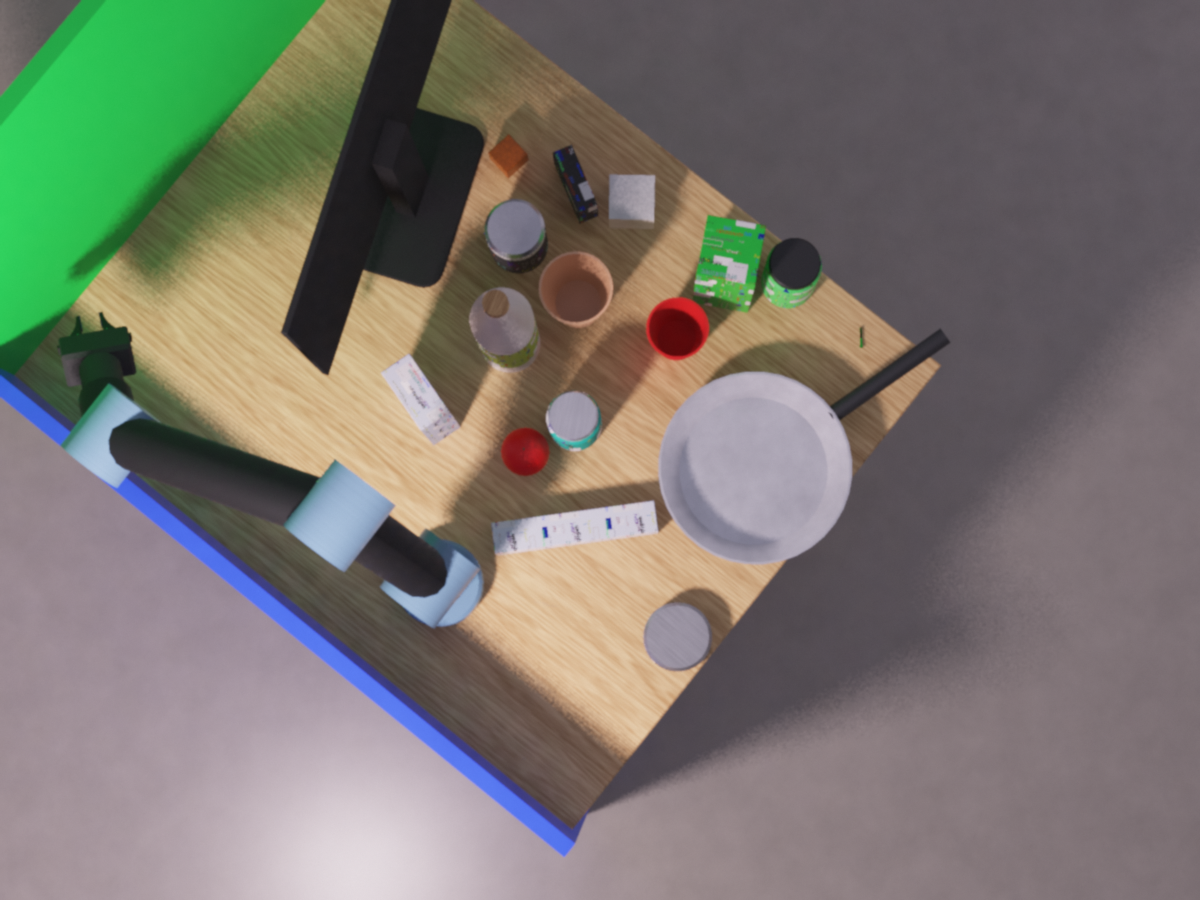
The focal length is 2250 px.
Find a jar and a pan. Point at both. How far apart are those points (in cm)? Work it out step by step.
Jar: at (791, 273), depth: about 271.6 cm
Pan: at (765, 460), depth: about 282.2 cm
Gap across the image: about 22.8 cm
Depth gap = 282.2 - 271.6 = 10.6 cm
Straight-line distance = sqrt(gap across the image^2 + depth gap^2) = sqrt(22.8^2 + 10.6^2) = 25.1 cm
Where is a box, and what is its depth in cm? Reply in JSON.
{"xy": [420, 399], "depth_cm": 267.2}
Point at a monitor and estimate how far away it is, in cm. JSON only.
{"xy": [386, 186], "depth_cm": 270.4}
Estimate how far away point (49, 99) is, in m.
2.357
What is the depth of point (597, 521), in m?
2.779
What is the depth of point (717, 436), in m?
2.826
